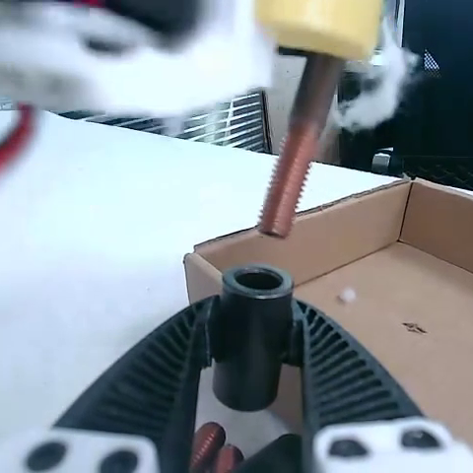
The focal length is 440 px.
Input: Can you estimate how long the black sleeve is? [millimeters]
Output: Around 40mm long.
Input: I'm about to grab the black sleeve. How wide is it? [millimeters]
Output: It's about 21mm across.
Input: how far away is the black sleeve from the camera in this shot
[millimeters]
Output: Roughly 116mm.
